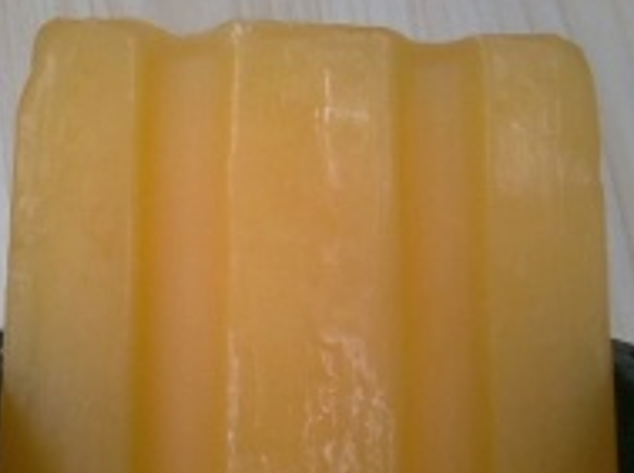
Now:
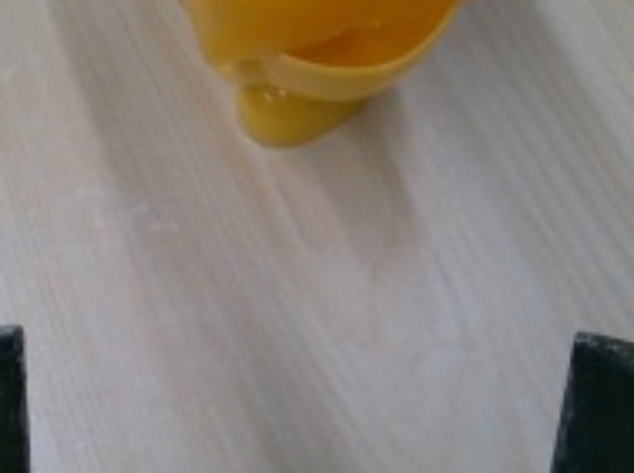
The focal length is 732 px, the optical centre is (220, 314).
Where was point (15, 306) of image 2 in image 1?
out of view
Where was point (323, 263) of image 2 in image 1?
out of view
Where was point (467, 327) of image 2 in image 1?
out of view
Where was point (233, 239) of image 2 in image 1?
out of view
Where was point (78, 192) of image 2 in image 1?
out of view
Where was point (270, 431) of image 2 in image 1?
out of view
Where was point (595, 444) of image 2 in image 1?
on the gripper
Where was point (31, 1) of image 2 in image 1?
out of view
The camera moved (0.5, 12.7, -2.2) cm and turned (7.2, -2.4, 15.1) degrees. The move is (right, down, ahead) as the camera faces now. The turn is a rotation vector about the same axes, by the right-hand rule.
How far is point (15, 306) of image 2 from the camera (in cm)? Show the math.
Match in image 1: out of view, so can't triangulate
Depth by eye ~ 20.7 cm
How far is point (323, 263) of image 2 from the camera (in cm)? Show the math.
Match in image 1: out of view, so can't triangulate
Depth by eye ~ 20.3 cm
